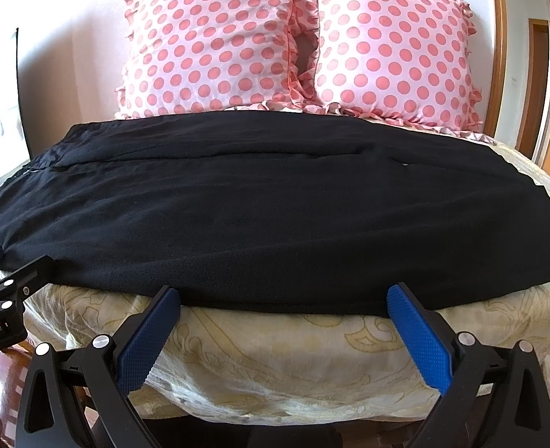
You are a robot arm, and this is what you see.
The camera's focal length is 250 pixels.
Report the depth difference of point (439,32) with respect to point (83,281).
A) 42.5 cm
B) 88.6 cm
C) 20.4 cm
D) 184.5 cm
C)
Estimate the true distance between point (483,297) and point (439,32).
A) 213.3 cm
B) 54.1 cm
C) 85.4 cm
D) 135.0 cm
B)
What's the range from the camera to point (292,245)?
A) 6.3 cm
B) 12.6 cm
B)
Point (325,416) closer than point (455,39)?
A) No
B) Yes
B)
